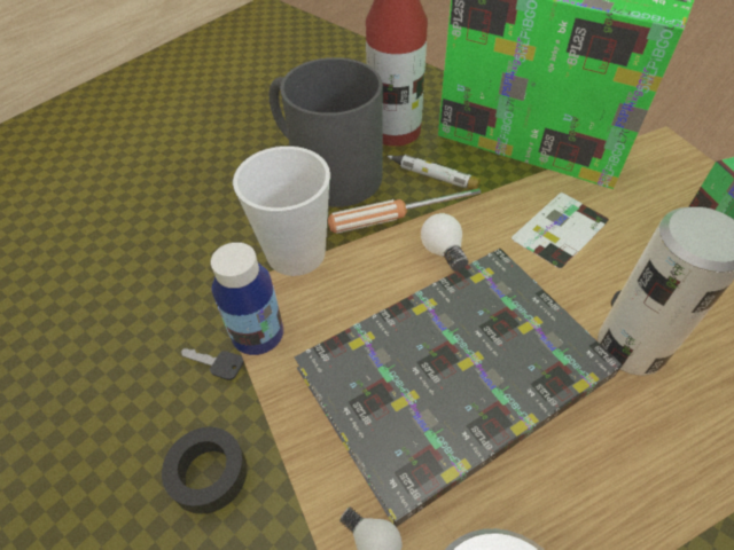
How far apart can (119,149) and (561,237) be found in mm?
473

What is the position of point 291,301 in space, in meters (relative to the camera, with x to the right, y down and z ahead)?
(-0.064, 0.023, 0.469)

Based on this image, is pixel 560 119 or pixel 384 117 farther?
pixel 384 117

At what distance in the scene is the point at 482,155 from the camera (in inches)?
23.10

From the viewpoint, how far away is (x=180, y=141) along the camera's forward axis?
61.2cm

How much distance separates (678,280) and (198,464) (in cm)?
33.8

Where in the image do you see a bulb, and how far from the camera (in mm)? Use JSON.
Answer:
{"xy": [371, 532], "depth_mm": 329}

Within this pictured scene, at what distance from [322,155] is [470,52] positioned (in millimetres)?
173

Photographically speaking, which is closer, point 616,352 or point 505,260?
point 616,352

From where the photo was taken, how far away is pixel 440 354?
1.355 feet

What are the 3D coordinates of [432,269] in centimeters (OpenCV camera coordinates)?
(5.9, -0.4, 48.7)

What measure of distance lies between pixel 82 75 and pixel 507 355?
0.614 meters

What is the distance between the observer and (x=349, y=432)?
37.7 centimetres

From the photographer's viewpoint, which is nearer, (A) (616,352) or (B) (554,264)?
(A) (616,352)

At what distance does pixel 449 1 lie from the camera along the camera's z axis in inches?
90.38

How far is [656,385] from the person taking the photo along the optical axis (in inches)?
16.21

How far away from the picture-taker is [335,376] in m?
0.404

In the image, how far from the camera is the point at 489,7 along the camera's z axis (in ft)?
1.567
